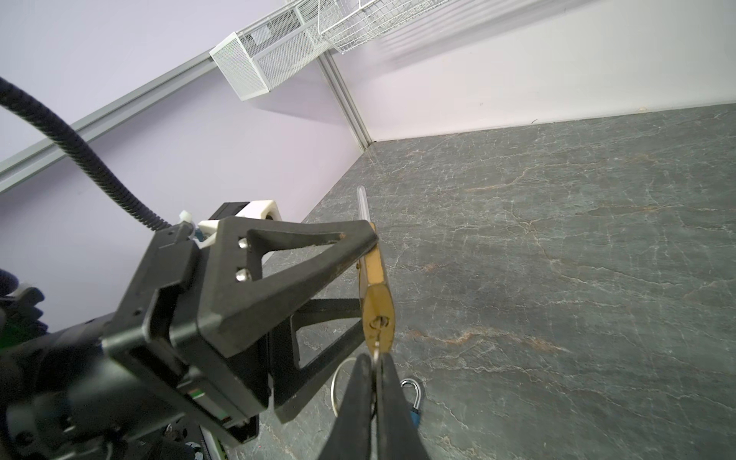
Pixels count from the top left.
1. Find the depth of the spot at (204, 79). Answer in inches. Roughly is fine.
22 inches
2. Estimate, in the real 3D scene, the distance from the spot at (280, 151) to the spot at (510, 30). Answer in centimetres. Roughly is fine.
57 centimetres
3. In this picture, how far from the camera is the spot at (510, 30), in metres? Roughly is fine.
0.48 metres
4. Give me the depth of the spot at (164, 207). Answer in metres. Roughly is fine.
0.53 metres
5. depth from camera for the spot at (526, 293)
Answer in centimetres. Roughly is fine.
31 centimetres
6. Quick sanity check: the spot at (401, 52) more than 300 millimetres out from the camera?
Yes
